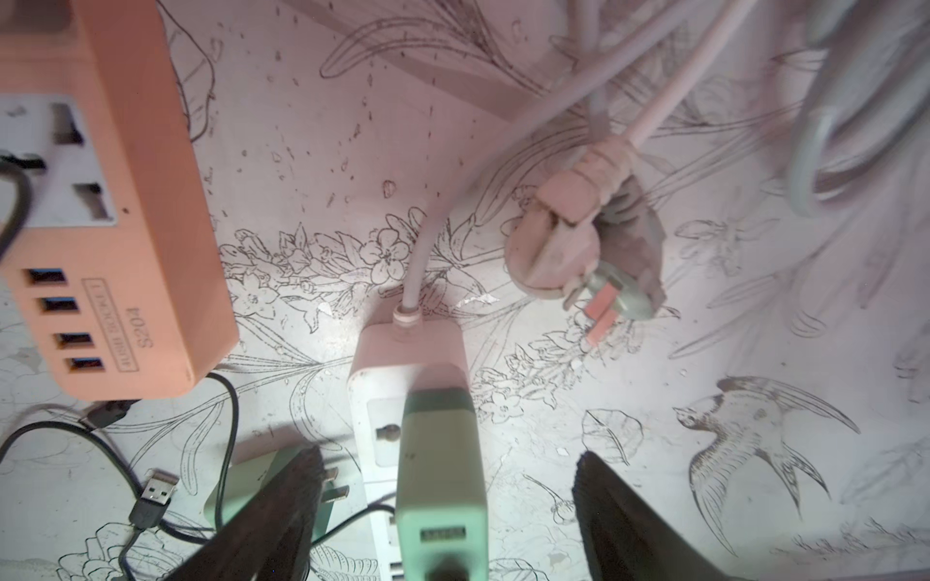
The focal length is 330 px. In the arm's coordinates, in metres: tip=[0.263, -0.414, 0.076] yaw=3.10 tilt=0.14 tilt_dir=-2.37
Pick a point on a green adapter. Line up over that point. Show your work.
Green adapter: at (443, 483)
Going straight down, the gripper lands at: (450, 468)
Gap right in the image: about -0.002 m
Gap up in the image: about -0.002 m
Image right, in the arm's axes = (cos(yaw), sin(yaw)) = (cos(3.10), sin(3.10)) = (-0.999, 0.042)
Image up, in the arm's axes = (-sin(yaw), cos(yaw)) = (-0.042, -0.999)
Move = gap right * image right + gap up * image up = -0.002 * (-0.999, 0.042) + (-0.002) * (-0.042, -0.999) = (0.002, 0.002) m
Target = tip + move = (0.263, -0.414) + (0.002, 0.002) = (0.265, -0.412) m
Length of the move = sqrt(0.002^2 + 0.002^2) = 0.003 m
Lined up to begin with (within 0.02 m)? 0.003 < 0.02, so yes
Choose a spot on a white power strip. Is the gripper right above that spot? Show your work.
White power strip: at (363, 385)
Going straight down, the gripper lands at: (450, 468)
Gap right in the image: about -0.029 m
Gap up in the image: about 0.003 m
Image right, in the arm's axes = (cos(yaw), sin(yaw)) = (cos(3.10), sin(3.10)) = (-0.999, 0.042)
Image up, in the arm's axes = (-sin(yaw), cos(yaw)) = (-0.042, -0.999)
Move = gap right * image right + gap up * image up = -0.029 * (-0.999, 0.042) + 0.003 * (-0.042, -0.999) = (0.029, -0.004) m
Target = tip + move = (0.263, -0.414) + (0.029, -0.004) = (0.292, -0.418) m
Length of the move = sqrt(0.029^2 + (-0.004)^2) = 0.029 m
Lined up (within 0.02 m)? 0.029 >= 0.02, so no
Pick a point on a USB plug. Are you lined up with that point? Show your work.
USB plug: at (154, 496)
Going straight down, the gripper lands at: (450, 468)
Gap right in the image: about -0.151 m
Gap up in the image: about -0.079 m
Image right, in the arm's axes = (cos(yaw), sin(yaw)) = (cos(3.10), sin(3.10)) = (-0.999, 0.042)
Image up, in the arm's axes = (-sin(yaw), cos(yaw)) = (-0.042, -0.999)
Move = gap right * image right + gap up * image up = -0.151 * (-0.999, 0.042) + (-0.079) * (-0.042, -0.999) = (0.154, 0.073) m
Target = tip + move = (0.263, -0.414) + (0.154, 0.073) = (0.417, -0.341) m
Length of the move = sqrt(0.154^2 + 0.073^2) = 0.170 m
Lined up (within 0.02 m)? 0.170 >= 0.02, so no
